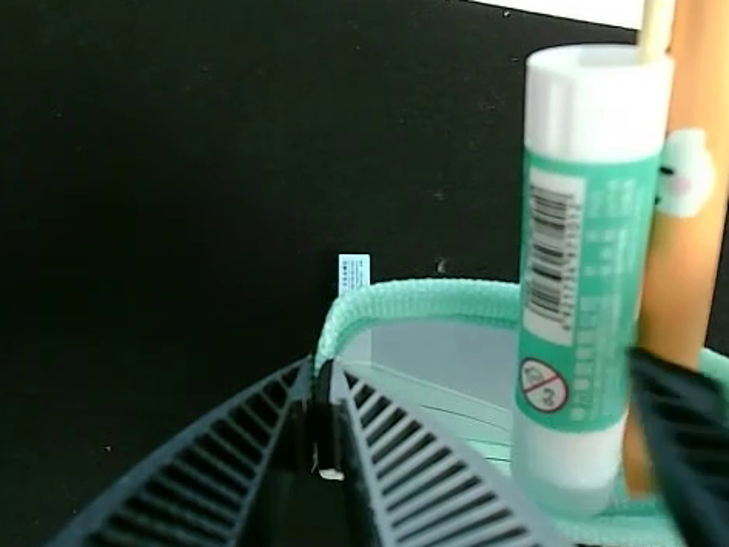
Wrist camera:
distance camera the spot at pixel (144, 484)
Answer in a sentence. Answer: That's 9.5 cm.
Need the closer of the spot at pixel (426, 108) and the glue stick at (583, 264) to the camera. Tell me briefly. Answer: The glue stick at (583, 264), by the look of it.
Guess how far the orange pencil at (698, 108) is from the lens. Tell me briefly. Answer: Maybe 12.5 cm.
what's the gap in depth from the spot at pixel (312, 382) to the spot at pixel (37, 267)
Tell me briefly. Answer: By about 16.1 cm.
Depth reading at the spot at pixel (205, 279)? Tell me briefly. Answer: Depth: 30.4 cm.
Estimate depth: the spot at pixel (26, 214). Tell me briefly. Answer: Somewhere near 30.5 cm.
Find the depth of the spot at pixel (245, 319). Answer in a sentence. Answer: I'd estimate 30.1 cm.
